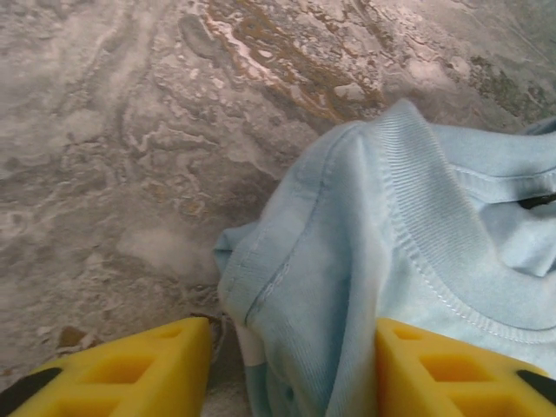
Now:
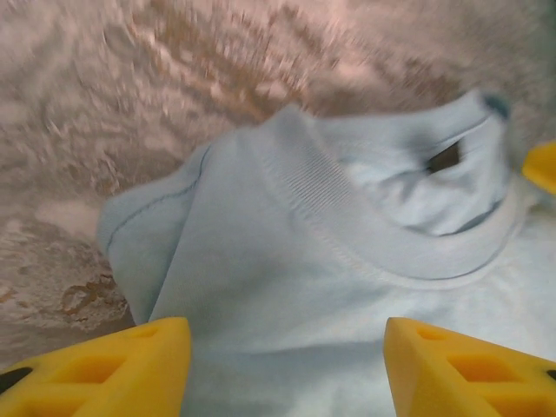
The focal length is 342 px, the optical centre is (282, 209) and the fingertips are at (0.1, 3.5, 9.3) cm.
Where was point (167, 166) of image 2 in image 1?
[252, 181]
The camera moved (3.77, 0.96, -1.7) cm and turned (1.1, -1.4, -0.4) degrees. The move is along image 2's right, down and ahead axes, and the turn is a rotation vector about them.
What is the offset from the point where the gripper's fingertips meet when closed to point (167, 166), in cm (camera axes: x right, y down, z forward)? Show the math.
In image 1: (252, 181)
Lens distortion: small
With the camera's turn undone = (252, 181) rotated by (-1.1, 1.4, 0.4) degrees = (261, 187)
Shift in x = 261 - 167 = 94 px
Pixels from centre = 261 - 282 = -21 px
Depth = (focal length * move right - pixels from centre * move ahead) / shift = (342 * 3.77 - (-21) * (-1.7)) / 94 = (1289.34 - 35.7) / 94 = 1253.64 / 94 = 13.3 cm
Right of the camera = (x - centre x) * depth / focal length = (167 - 282) * 13.3 / 342 = -4.5 cm
Down from the camera = (y - centre y) * depth / focal length = (166 - 209) * 13.3 / 342 = -1.7 cm
From the fingertips = (right, down, depth) - fingertips = (-4.5, -1.7, 13.3) - (0.1, 3.5, 9.3) = (-4.6, -5.2, 4.0) cm
Between the fingers? no
